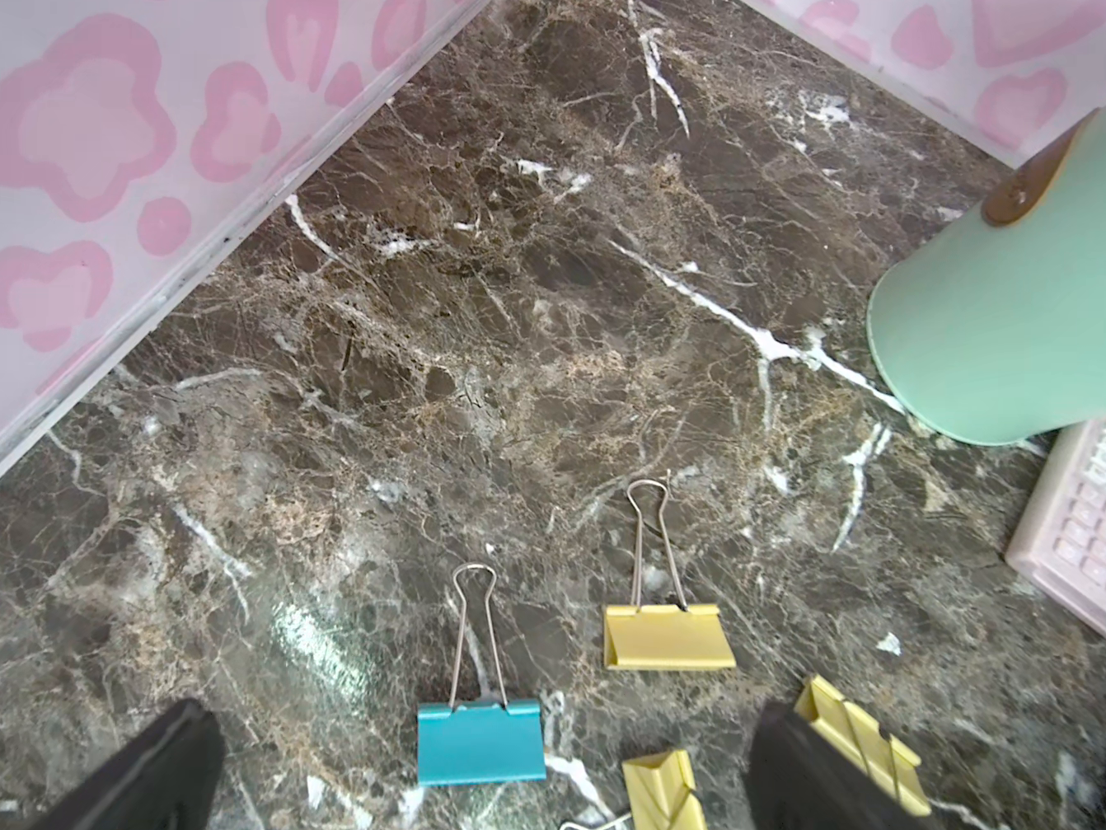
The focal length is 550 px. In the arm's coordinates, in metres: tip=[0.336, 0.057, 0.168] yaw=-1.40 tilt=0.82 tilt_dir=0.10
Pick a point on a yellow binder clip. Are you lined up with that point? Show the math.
Yellow binder clip: pixel (658, 638)
Where the gripper would land if lowered straight down: (453, 671)
Error right in the image: about 0.088 m
Error up in the image: about 0.011 m
Image right, in the arm's axes = (cos(yaw), sin(yaw)) = (cos(-1.40), sin(-1.40)) = (0.170, -0.985)
Image up, in the arm's axes = (-sin(yaw), cos(yaw)) = (0.985, 0.170)
Move = error right * image right + error up * image up = 0.088 * (0.170, -0.985) + 0.011 * (0.985, 0.170) = (0.026, -0.085) m
Target = tip + move = (0.336, 0.057) + (0.026, -0.085) = (0.362, -0.028) m
Distance to move = sqrt(0.026^2 + (-0.085)^2) = 0.089 m
Lined up (within 0.02 m)? 0.089 >= 0.02, so no
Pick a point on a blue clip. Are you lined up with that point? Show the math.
Blue clip: pixel (477, 738)
Where the gripper would land if lowered straight down: (453, 671)
Error right in the image: about 0.009 m
Error up in the image: about -0.023 m
Image right, in the arm's axes = (cos(yaw), sin(yaw)) = (cos(-1.40), sin(-1.40)) = (0.170, -0.985)
Image up, in the arm's axes = (-sin(yaw), cos(yaw)) = (0.985, 0.170)
Move = error right * image right + error up * image up = 0.009 * (0.170, -0.985) + (-0.023) * (0.985, 0.170) = (-0.021, -0.013) m
Target = tip + move = (0.336, 0.057) + (-0.021, -0.013) = (0.315, 0.044) m
Distance to move = sqrt((-0.021)^2 + (-0.013)^2) = 0.025 m
Lined up (within 0.02 m)? 0.025 >= 0.02, so no
